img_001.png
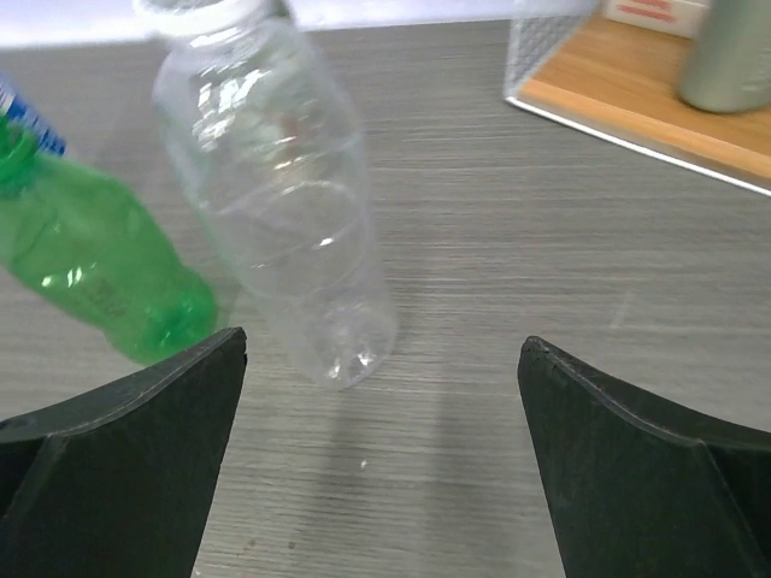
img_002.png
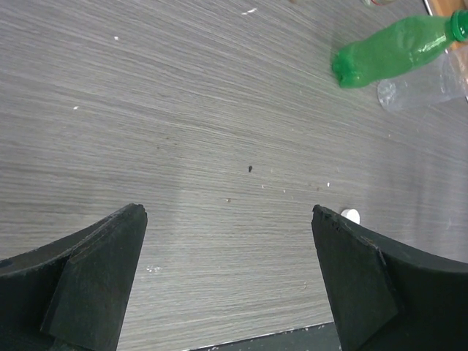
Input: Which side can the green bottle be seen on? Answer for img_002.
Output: Right.
